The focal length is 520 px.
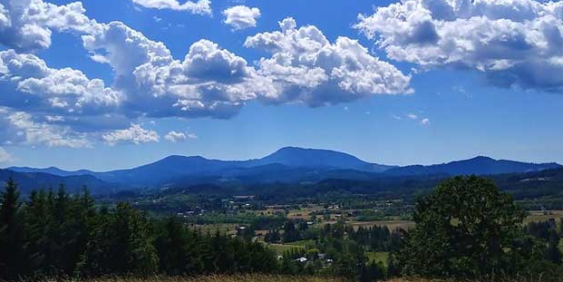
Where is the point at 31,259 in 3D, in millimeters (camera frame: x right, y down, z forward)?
(-14304, 6794, 30667)

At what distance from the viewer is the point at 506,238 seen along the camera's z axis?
27.5 metres

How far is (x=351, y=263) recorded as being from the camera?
6495 cm

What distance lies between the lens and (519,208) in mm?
28094

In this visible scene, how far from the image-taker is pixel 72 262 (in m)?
37.9

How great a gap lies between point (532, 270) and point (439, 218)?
35.4 feet

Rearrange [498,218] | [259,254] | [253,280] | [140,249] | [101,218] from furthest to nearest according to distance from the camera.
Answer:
[259,254] > [101,218] > [140,249] > [498,218] > [253,280]

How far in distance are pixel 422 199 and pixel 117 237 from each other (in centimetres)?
2511

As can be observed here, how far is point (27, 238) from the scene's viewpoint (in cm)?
3199

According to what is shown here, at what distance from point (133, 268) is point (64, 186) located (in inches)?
887

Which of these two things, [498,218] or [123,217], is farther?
[123,217]

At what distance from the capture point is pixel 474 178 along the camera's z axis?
2885cm

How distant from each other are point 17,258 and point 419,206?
29921 mm

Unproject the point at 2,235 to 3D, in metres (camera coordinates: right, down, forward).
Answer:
(-14.98, 5.06, 28.82)

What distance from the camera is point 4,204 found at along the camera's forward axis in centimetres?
3013

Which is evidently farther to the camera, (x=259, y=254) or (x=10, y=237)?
(x=259, y=254)

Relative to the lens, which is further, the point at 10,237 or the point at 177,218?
the point at 177,218

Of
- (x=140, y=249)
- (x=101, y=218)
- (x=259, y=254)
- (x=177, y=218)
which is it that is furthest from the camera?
(x=259, y=254)

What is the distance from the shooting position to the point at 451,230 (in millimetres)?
29253

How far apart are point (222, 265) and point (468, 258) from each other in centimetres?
3402

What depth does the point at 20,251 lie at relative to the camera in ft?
98.3

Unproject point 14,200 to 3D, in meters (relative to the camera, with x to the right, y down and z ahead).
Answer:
(-15.32, 3.43, 30.72)

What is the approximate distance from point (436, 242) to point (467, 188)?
150 inches
